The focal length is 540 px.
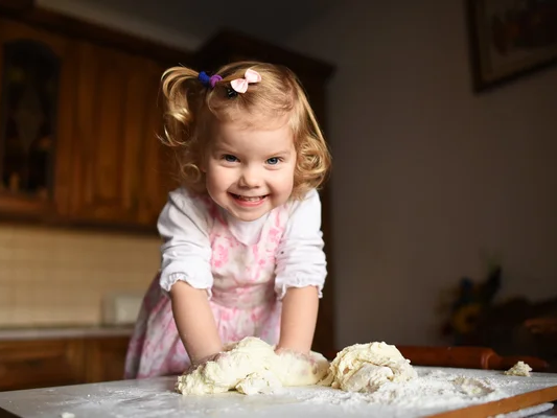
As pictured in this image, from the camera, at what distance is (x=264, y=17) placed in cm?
285

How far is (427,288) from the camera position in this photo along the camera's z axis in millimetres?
2186

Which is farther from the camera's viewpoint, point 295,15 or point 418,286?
point 295,15

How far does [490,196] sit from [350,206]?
73 cm

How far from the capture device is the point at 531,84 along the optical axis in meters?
1.89

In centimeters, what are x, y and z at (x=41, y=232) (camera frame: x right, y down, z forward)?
(-112, 11, 252)

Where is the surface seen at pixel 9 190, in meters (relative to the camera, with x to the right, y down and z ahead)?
(-1.09, -0.07, 2.18)

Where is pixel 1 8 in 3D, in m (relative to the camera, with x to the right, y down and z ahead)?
(-1.11, -0.80, 2.15)

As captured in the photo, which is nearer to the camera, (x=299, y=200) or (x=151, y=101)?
(x=299, y=200)

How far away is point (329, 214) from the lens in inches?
105

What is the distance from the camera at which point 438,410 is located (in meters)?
0.46

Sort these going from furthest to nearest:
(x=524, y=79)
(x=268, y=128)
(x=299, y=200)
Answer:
(x=524, y=79) > (x=299, y=200) > (x=268, y=128)

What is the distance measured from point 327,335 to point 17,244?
1.49 metres

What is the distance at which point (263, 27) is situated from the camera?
9.71ft

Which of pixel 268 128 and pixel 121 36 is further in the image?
pixel 121 36

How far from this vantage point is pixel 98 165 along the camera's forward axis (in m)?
2.40

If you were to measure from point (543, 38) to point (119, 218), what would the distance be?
1.84 m

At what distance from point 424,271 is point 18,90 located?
6.07ft

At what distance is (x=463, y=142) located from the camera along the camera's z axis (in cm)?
210

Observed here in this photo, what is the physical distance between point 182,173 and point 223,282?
21cm

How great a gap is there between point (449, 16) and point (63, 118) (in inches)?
66.2

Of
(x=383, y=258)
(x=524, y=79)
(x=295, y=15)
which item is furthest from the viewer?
(x=295, y=15)

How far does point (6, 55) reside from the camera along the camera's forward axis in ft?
7.26
